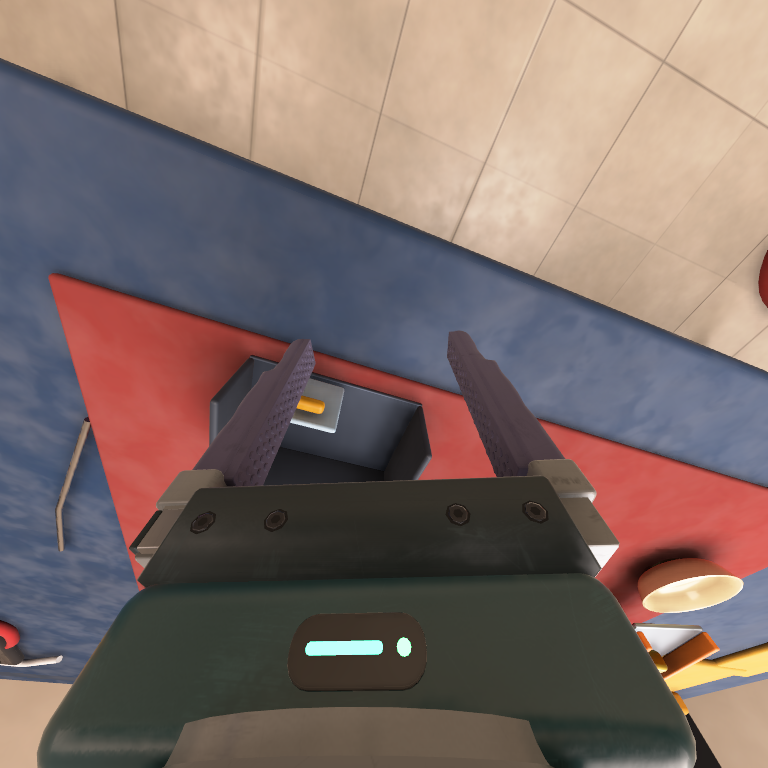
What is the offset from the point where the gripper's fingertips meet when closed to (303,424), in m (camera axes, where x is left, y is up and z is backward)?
(0.048, -0.047, -0.006)

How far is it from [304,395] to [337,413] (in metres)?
0.03

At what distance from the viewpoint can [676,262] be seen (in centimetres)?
88.6

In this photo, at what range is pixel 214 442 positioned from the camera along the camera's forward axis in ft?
0.30

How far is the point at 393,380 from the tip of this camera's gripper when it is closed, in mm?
58

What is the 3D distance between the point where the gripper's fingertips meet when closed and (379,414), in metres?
0.08

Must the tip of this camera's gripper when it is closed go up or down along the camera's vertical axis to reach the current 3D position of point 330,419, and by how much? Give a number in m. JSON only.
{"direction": "down", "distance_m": 0.045}

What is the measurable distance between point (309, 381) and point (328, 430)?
1.96 inches

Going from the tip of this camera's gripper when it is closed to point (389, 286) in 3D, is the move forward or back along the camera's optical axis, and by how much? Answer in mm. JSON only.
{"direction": "forward", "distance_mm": 22}

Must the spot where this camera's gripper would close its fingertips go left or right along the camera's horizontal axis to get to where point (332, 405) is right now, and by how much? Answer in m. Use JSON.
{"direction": "left", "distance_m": 0.034}

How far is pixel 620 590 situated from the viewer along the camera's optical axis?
0.42 meters

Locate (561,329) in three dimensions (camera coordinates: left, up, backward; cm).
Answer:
(-13.2, 4.0, -20.6)

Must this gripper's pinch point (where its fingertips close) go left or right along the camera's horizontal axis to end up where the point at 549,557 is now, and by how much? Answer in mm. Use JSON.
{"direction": "right", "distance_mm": 31}

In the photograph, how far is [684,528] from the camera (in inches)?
13.13

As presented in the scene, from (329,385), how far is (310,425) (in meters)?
0.05

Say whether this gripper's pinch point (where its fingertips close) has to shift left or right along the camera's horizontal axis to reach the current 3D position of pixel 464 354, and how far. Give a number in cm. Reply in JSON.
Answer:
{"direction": "right", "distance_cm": 4.2}

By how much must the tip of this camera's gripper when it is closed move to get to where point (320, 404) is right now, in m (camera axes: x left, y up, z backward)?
(0.038, -0.035, -0.009)

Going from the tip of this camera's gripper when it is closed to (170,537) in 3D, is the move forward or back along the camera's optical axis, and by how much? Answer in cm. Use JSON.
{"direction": "back", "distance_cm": 11.2}

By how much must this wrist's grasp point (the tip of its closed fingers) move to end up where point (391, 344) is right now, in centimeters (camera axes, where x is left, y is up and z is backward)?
(-0.8, 0.8, -4.5)

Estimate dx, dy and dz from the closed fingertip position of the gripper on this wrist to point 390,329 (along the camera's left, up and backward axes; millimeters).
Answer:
(-7, 19, -39)
